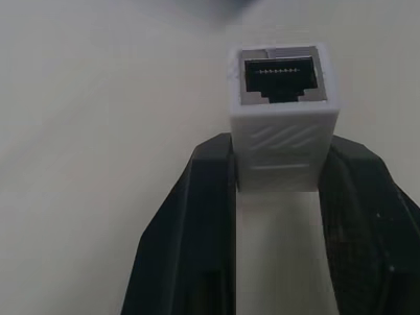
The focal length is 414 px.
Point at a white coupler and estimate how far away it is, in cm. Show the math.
Position in the image: (281, 124)
Opposite edges: (230, 119), (337, 117)
Size in the image = sqrt((337 - 230)**2 + (119 - 117)**2) = 107 px
Physical size ~ 2.0 cm
Distance = focal length * physical size / size in the image = 414 * 2.0 / 107 = 7.7 cm
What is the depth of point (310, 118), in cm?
7.9
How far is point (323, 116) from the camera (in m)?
0.078
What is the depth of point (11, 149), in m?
0.121
